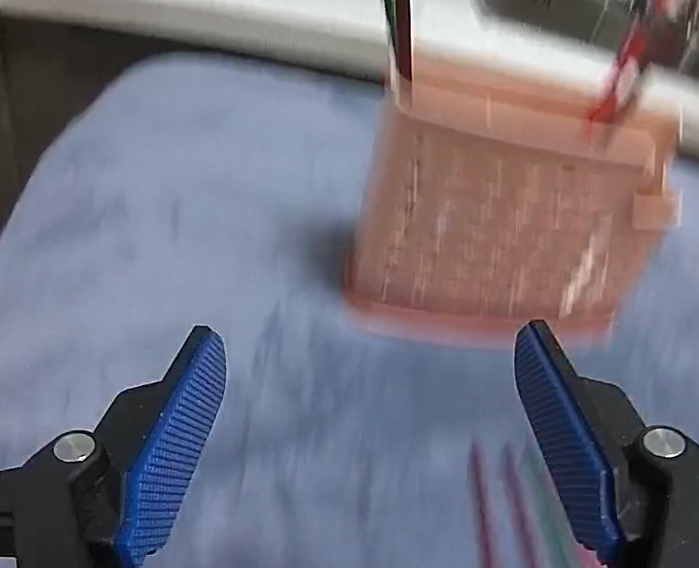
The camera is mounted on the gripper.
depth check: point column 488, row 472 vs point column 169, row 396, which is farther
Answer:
Point column 488, row 472
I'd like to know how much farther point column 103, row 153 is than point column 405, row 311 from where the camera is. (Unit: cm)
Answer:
6.5 cm
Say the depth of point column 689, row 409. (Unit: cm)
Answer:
31.9 cm
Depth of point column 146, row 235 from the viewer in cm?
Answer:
35.4 cm
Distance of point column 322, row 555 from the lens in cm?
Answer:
23.9 cm
